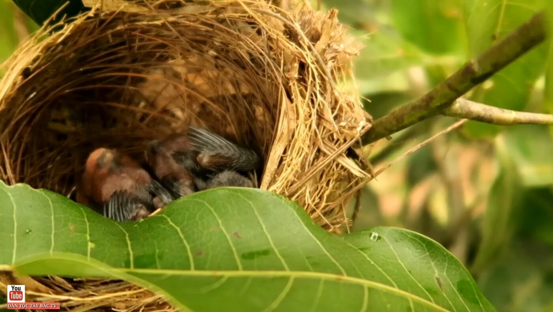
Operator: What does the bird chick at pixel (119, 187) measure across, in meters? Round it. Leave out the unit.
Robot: 0.03
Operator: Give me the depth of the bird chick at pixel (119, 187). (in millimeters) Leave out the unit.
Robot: 234
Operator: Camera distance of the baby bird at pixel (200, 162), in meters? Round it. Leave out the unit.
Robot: 0.24
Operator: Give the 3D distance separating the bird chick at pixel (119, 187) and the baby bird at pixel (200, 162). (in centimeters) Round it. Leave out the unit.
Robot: 3
